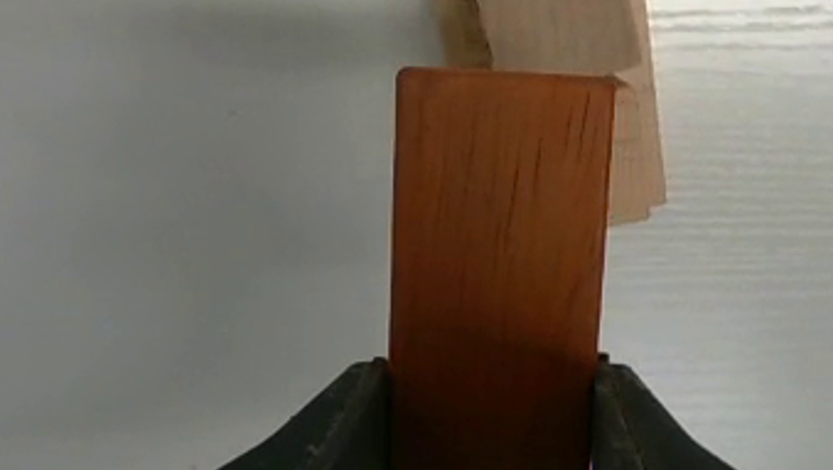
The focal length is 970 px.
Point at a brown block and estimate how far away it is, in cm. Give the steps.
Pixel: (504, 153)
Edge pixels: (392, 273), (601, 285)
Size in pixels = √((601 - 392)² + (285 - 273)²) = 209 px
Physical size ≈ 2.9 cm
Depth = focal length · physical size / size in pixels = 970 · 2.9 / 209 = 13.5 cm
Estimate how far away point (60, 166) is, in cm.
23.5
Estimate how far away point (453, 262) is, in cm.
13.2
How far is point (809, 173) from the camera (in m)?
0.26
